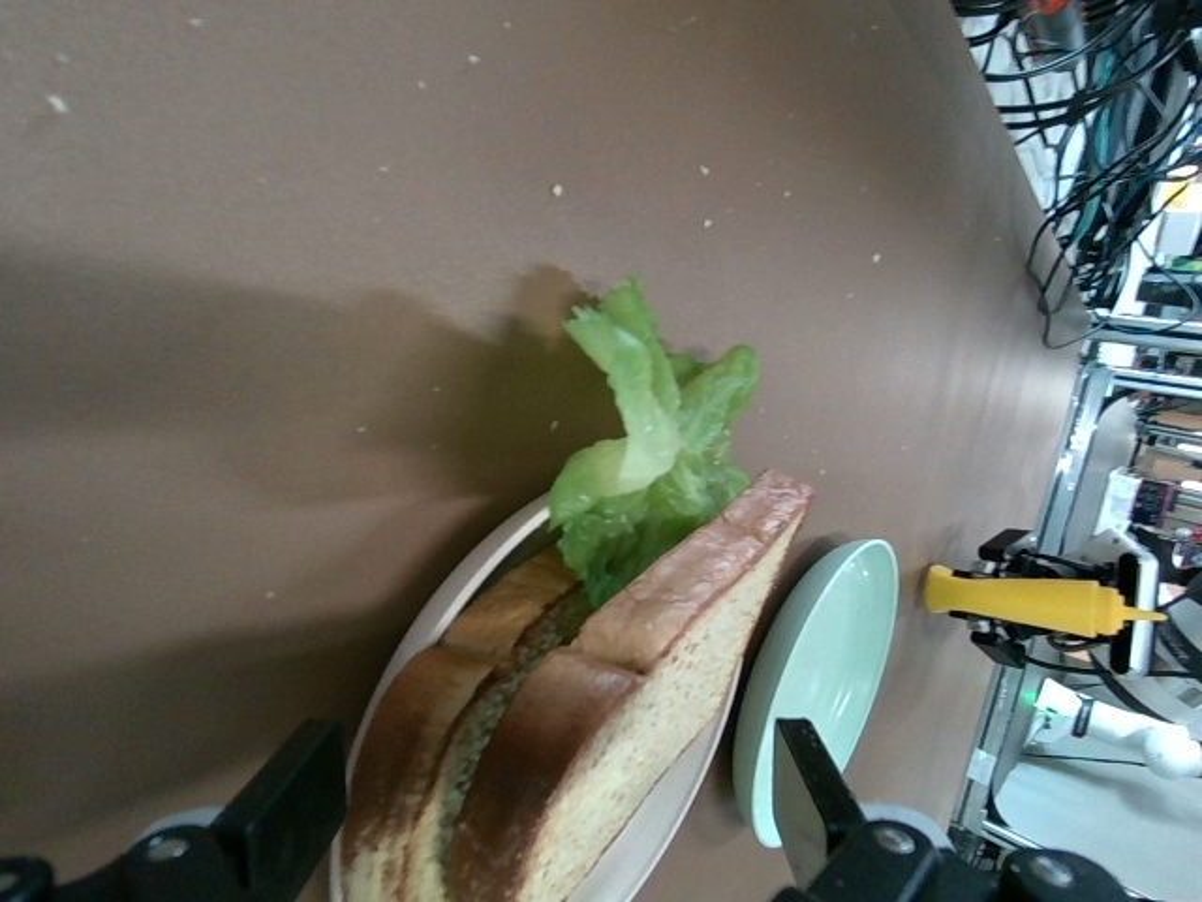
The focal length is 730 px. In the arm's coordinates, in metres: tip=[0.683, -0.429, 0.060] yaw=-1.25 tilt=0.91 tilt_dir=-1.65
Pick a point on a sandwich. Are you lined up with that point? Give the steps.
Sandwich: pixel (620, 733)
Spot straight below the gripper: (508, 699)
Error right in the picture ≈ 0.012 m
Error up in the picture ≈ -0.005 m
Picture right, in the arm's axes = (cos(yaw), sin(yaw)) = (cos(-1.25), sin(-1.25)) = (0.315, -0.949)
Picture up, in the arm's axes = (-sin(yaw), cos(yaw)) = (0.949, 0.315)
Move = error right * picture right + error up * picture up = 0.012 * (0.315, -0.949) + (-0.005) * (0.949, 0.315) = (-0.001, -0.013) m
Goal = tip + move = (0.683, -0.429) + (-0.001, -0.013) = (0.682, -0.442) m
Distance to move = sqrt((-0.001)^2 + (-0.013)^2) = 0.013 m
Lined up (within 0.02 m)? 0.013 < 0.02, so yes
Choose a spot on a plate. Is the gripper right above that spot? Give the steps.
Plate: pixel (429, 630)
Spot straight below the gripper: (508, 699)
Error right in the picture ≈ -0.003 m
Error up in the picture ≈ 0.009 m
Picture right, in the arm's axes = (cos(yaw), sin(yaw)) = (cos(-1.25), sin(-1.25)) = (0.315, -0.949)
Picture up, in the arm's axes = (-sin(yaw), cos(yaw)) = (0.949, 0.315)
Move = error right * picture right + error up * picture up = -0.003 * (0.315, -0.949) + 0.009 * (0.949, 0.315) = (0.008, 0.006) m
Goal = tip + move = (0.683, -0.429) + (0.008, 0.006) = (0.691, -0.423) m
Distance to move = sqrt(0.008^2 + 0.006^2) = 0.010 m
Lined up (within 0.02 m)? 0.010 < 0.02, so yes
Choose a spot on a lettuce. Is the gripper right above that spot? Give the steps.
Lettuce: pixel (648, 442)
Spot straight below the gripper: (508, 699)
Error right in the picture ≈ 0.066 m
Error up in the picture ≈ 0.043 m
Picture right, in the arm's axes = (cos(yaw), sin(yaw)) = (cos(-1.25), sin(-1.25)) = (0.315, -0.949)
Picture up, in the arm's axes = (-sin(yaw), cos(yaw)) = (0.949, 0.315)
Move = error right * picture right + error up * picture up = 0.066 * (0.315, -0.949) + 0.043 * (0.949, 0.315) = (0.062, -0.049) m
Goal = tip + move = (0.683, -0.429) + (0.062, -0.049) = (0.745, -0.478) m
Distance to move = sqrt(0.062^2 + (-0.049)^2) = 0.079 m
Lined up (within 0.02 m)? 0.079 >= 0.02, so no
